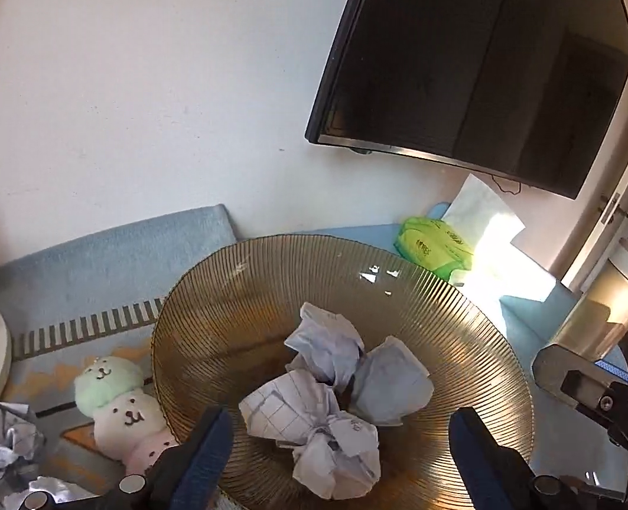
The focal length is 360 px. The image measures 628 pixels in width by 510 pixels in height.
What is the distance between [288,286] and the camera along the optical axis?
0.317 m

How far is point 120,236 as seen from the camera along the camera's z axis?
0.335 m

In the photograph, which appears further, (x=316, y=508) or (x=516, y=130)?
(x=516, y=130)

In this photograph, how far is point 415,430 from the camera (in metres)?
0.258

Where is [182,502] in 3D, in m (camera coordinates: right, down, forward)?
(-0.033, 0.057, 0.067)

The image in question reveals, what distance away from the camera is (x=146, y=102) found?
0.943 feet

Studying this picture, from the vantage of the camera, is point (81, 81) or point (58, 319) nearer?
point (81, 81)

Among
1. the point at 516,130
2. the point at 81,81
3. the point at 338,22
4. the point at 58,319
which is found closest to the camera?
the point at 81,81

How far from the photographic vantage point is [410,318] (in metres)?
0.327

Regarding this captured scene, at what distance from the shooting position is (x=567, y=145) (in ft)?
2.001

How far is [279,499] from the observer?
168mm

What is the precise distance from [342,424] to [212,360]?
10.8 centimetres

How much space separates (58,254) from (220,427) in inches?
12.17

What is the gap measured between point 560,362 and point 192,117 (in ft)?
1.139

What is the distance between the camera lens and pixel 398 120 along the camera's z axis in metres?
0.332

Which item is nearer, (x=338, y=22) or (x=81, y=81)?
(x=81, y=81)

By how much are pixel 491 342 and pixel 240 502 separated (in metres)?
0.240

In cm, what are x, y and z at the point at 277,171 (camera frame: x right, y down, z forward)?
(-4.3, -9.9, 41.9)

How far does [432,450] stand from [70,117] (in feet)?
1.347

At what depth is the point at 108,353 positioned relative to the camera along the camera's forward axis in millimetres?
252

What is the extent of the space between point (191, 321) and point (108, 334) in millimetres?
95

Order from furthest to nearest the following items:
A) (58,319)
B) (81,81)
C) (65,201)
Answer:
(65,201) > (58,319) > (81,81)

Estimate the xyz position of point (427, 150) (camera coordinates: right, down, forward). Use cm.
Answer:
(12.3, -12.0, 38.1)
